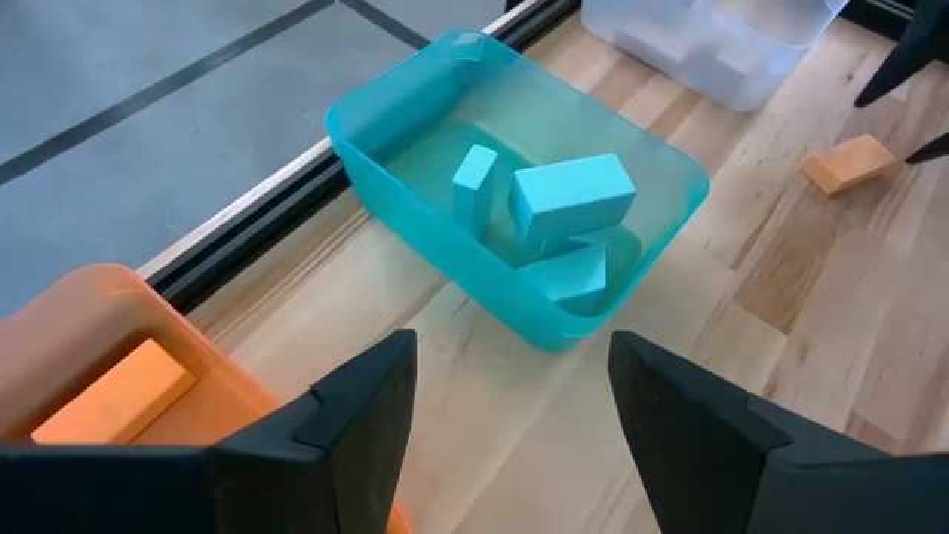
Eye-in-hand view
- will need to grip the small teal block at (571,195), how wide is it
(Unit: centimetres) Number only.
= 3.9
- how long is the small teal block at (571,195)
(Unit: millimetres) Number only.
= 66
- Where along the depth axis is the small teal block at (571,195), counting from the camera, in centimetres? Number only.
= 25.0
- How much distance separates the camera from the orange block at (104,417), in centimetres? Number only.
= 21.8
